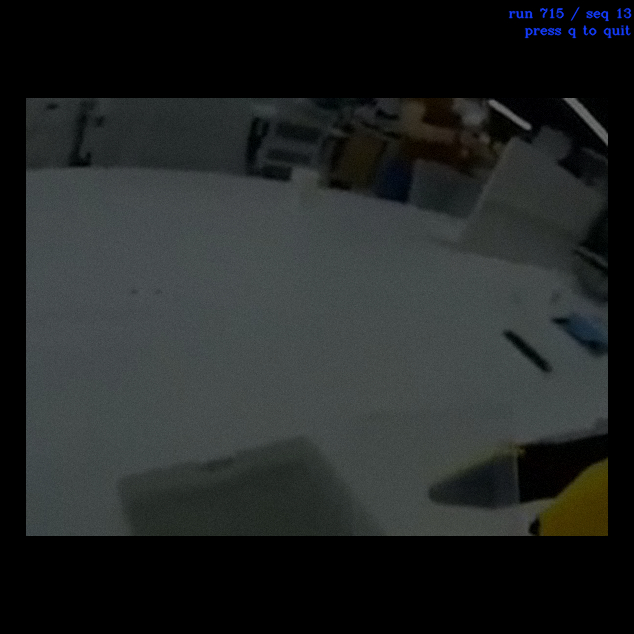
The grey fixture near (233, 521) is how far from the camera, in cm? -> 27.1 centimeters
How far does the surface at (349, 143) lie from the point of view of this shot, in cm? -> 403.3 centimeters
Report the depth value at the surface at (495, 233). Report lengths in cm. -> 118.7 centimeters
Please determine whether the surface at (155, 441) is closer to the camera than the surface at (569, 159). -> Yes
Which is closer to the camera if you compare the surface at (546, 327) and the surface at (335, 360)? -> The surface at (335, 360)
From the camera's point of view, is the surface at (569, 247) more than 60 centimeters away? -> Yes
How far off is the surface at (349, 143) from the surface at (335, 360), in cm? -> 398.6 centimeters
